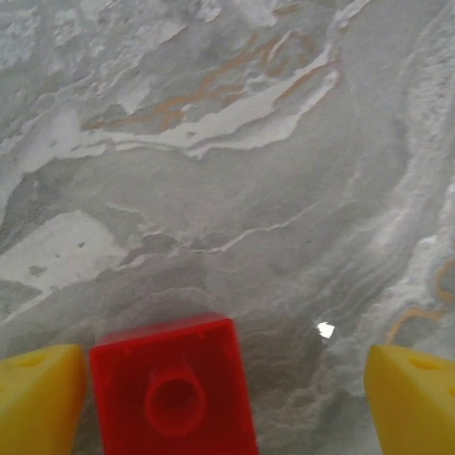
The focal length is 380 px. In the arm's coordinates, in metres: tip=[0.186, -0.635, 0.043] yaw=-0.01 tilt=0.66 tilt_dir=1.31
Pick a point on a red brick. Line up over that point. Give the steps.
Red brick: at (171, 387)
Where the gripper would land: (225, 365)
Gap right in the picture ≈ -0.013 m
Gap up in the picture ≈ -0.003 m
Picture right, in the arm's axes = (cos(yaw), sin(yaw)) = (cos(-0.01), sin(-0.01)) = (1.000, -0.010)
Picture up, in the arm's axes = (-sin(yaw), cos(yaw)) = (0.010, 1.000)
Move = gap right × picture right + gap up × picture up = -0.013 × (1.000, -0.010) + (-0.003) × (0.010, 1.000) = (-0.013, -0.003) m
New position = tip + move = (0.186, -0.635) + (-0.013, -0.003) = (0.173, -0.638) m
Length of the move = √((-0.013)² + (-0.003)²) = 0.013 m
Lined up to begin with (within 0.02 m)? 0.013 < 0.02, so yes
